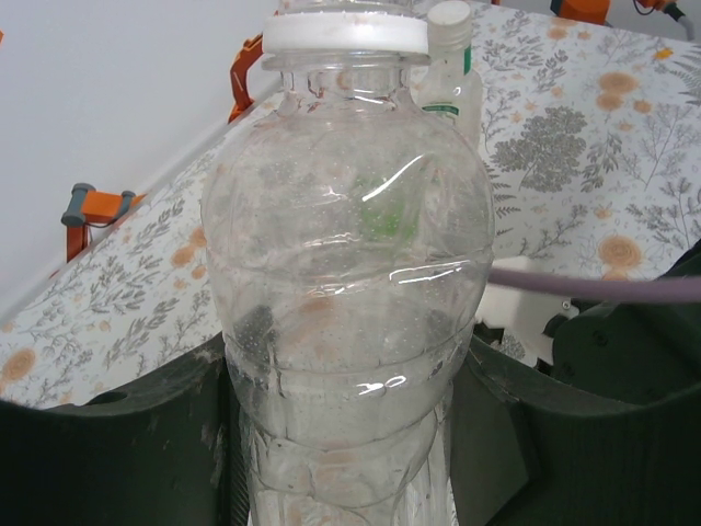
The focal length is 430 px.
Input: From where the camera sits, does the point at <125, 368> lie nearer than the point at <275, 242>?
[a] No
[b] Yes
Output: a
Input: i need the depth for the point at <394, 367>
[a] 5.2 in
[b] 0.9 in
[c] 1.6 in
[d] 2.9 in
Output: d
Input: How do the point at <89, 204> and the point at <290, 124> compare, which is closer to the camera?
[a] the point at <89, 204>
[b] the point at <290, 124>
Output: b
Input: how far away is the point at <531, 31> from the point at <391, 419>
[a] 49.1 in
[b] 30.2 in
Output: b
